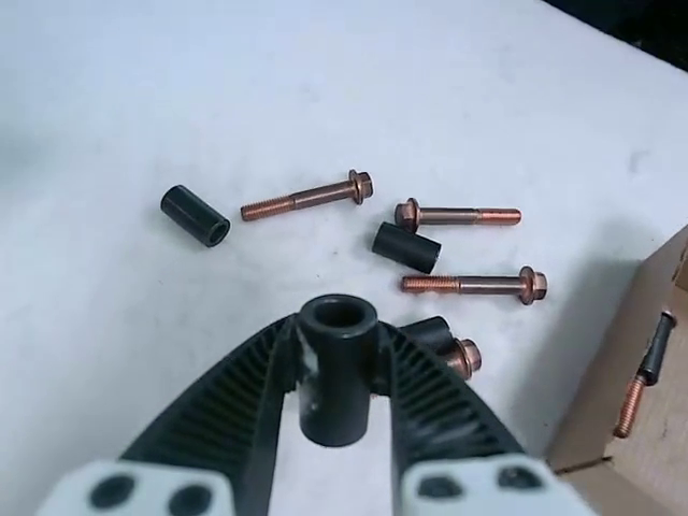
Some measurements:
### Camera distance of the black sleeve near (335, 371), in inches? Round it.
5 inches

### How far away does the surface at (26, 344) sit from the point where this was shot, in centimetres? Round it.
22 centimetres

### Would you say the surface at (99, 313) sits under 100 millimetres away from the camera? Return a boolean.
false

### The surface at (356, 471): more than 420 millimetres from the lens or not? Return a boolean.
false

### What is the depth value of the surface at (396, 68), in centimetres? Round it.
34 centimetres

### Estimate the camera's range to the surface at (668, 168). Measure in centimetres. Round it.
31 centimetres

